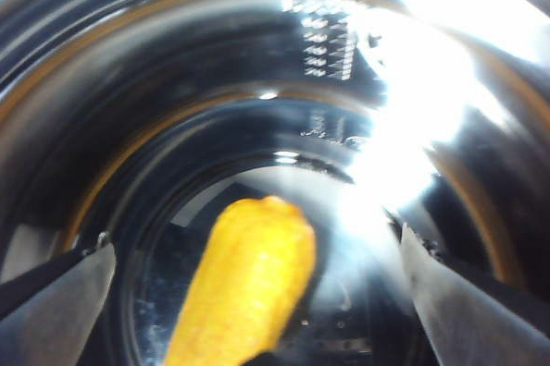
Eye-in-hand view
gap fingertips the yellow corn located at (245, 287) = 0.02 m
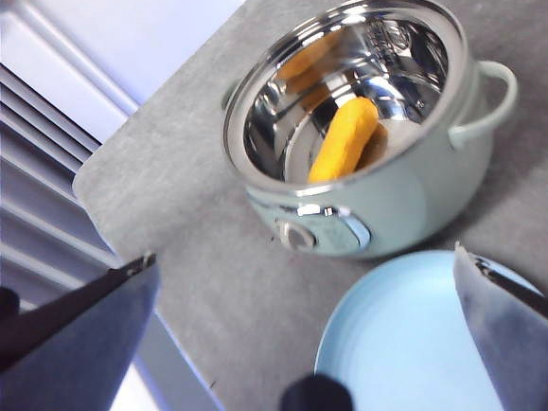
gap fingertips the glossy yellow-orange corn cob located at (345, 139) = 0.29 m
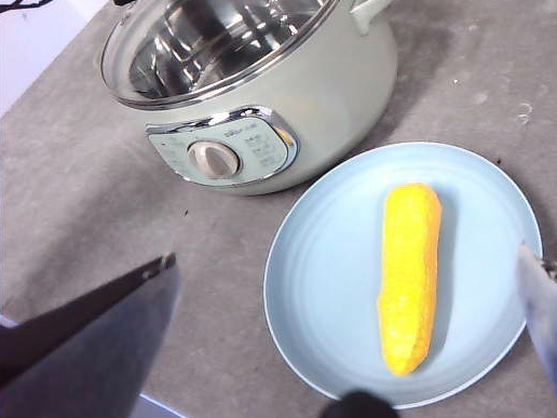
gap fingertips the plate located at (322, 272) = 0.25 m
